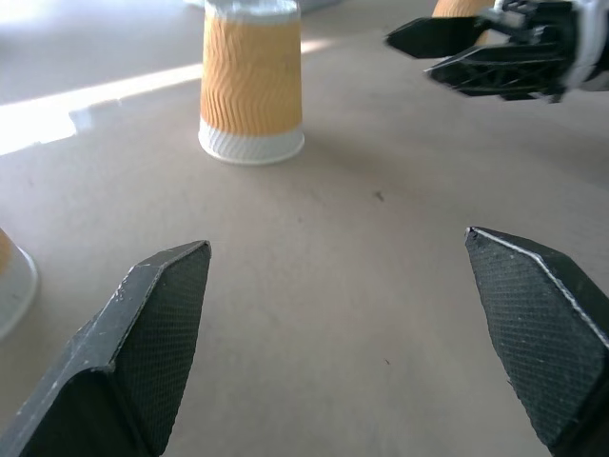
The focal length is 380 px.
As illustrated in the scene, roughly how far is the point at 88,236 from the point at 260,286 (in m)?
0.09

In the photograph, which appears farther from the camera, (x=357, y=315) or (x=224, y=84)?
(x=224, y=84)

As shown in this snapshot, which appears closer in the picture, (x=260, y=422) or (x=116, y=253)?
(x=260, y=422)

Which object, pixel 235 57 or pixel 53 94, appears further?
pixel 53 94

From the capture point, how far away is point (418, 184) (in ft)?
0.80

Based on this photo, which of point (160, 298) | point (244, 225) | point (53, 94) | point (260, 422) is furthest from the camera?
point (53, 94)

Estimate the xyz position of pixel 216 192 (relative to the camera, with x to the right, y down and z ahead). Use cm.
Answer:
(-5.1, -2.2, 21.9)

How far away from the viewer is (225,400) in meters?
0.13

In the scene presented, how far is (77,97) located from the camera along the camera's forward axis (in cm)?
29.4

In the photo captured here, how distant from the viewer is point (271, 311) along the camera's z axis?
160 millimetres

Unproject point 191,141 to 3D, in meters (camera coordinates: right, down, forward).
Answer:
(-0.078, -0.062, 0.260)

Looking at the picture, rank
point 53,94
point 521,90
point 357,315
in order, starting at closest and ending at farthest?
point 357,315 < point 521,90 < point 53,94

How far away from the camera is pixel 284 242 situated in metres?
0.19

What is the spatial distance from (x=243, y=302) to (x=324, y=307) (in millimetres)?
35

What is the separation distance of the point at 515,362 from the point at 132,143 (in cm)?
25.1

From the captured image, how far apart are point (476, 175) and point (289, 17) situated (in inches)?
6.24

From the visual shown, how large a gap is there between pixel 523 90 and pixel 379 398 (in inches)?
8.77

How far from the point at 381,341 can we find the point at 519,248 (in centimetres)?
8.8

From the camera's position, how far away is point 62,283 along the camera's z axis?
0.16 metres

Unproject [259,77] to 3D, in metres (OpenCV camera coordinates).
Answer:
(-0.027, -0.091, 0.220)

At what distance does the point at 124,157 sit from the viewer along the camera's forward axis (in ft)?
0.78

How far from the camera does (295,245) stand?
192 mm

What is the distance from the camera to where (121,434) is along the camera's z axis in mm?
60
